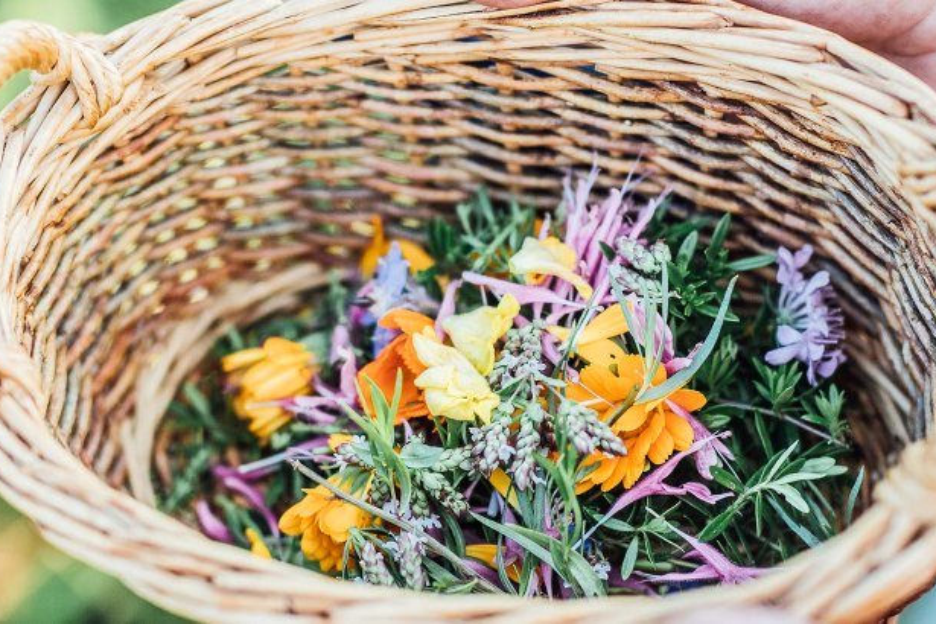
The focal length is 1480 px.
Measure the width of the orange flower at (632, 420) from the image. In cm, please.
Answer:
5.3 cm
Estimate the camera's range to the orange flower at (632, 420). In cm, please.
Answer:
57.4 cm
